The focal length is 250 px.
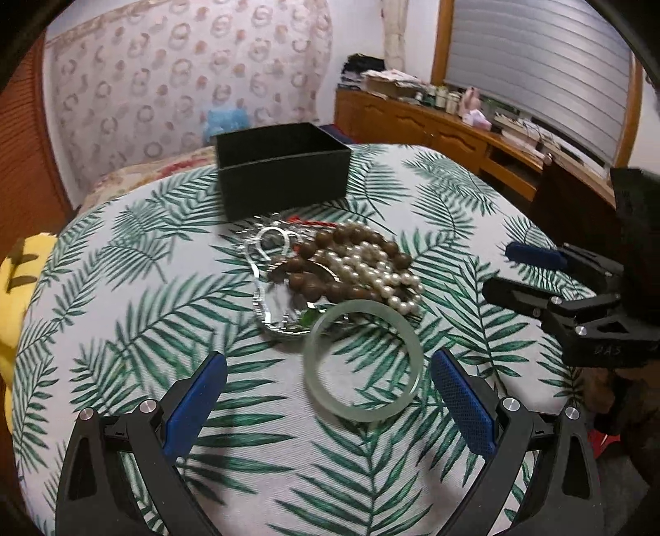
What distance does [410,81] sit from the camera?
1289mm

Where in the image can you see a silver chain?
(257, 269)

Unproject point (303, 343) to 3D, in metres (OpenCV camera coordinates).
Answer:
(-0.016, 0.039, 0.152)

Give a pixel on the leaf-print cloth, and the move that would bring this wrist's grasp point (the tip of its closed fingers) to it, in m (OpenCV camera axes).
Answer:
(124,313), offset (-0.161, -0.008, 0.019)

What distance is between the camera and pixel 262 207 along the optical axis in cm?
22.8

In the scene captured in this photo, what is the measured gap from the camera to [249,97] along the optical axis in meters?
1.571

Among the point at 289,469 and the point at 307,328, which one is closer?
the point at 289,469

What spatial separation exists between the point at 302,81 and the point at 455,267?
219.2cm

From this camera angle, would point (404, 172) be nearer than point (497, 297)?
No

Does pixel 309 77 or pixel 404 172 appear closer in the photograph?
pixel 404 172

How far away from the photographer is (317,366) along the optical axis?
14.2 centimetres

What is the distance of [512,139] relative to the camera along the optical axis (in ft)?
3.493

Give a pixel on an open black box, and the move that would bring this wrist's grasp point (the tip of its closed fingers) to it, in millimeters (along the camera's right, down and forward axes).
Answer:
[283,169], offset (-41, -133, 77)

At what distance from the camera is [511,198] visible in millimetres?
1019

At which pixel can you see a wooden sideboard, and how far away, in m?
[454,136], 1.111 m

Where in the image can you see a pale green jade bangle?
(365,360)

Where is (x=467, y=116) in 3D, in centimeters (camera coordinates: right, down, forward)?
(77.5, -92.3, 104.6)

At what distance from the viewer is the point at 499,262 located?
217 millimetres

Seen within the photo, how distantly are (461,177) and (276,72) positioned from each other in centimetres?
198.3

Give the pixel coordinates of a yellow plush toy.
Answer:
(17,289)

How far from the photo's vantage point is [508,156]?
95.7 cm

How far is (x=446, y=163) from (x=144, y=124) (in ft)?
6.821

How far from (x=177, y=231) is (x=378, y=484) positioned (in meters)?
0.261
